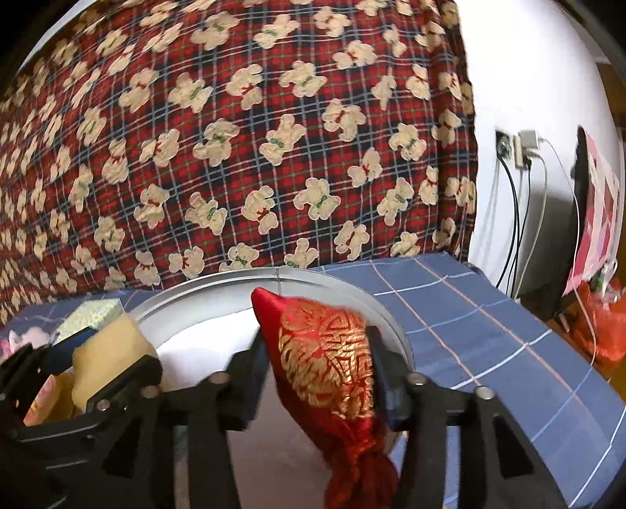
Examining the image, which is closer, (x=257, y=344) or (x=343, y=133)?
(x=257, y=344)

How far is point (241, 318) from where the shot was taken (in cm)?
29.0

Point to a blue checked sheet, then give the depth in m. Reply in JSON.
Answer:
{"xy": [488, 313], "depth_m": 0.261}

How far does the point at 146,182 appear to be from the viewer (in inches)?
11.94

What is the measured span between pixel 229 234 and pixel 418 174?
0.361 meters

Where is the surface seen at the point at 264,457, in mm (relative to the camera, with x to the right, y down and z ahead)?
(-36, 131, 128)

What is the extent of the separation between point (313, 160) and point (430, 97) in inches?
11.16

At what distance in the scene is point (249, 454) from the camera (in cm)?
12.9

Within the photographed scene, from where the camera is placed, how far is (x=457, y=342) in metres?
0.230

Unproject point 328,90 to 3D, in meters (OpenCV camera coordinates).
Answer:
(0.020, -0.293, 0.313)

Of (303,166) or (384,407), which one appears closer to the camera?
(384,407)

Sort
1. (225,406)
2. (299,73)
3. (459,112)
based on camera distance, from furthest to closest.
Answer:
1. (459,112)
2. (299,73)
3. (225,406)

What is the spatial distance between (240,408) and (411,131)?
46.9cm

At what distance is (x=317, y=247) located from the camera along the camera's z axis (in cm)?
42.7

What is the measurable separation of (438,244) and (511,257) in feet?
1.010

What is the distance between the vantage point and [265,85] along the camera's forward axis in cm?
29.1

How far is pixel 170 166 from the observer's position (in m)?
0.306

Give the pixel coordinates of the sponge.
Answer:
(109,352)

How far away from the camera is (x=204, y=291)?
10.79 inches
